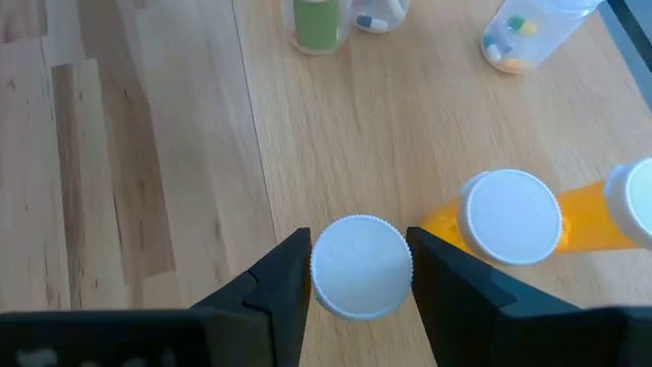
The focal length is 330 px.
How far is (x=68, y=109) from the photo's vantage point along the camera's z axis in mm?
315

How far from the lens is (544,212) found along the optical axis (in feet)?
0.280

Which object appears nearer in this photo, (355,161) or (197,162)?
(355,161)

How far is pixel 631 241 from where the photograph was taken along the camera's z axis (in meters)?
0.093

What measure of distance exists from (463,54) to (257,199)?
0.661 ft

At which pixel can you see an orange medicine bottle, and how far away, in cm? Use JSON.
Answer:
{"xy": [361, 267], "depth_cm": 8.7}

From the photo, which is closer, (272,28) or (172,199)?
(272,28)

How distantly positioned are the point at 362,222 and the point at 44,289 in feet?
1.038

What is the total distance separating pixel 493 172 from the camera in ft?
0.290

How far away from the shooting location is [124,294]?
27.3 cm

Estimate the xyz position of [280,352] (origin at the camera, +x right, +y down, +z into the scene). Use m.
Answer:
(-0.010, 0.034, 0.066)

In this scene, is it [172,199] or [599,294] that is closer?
[599,294]

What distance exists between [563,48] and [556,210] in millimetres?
135

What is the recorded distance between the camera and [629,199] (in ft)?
0.289

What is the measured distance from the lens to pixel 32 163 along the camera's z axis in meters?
0.300

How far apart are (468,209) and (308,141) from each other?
0.090m

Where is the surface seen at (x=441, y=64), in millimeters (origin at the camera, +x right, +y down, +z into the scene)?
(56, -61, 169)

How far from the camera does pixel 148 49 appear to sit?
33.5 cm
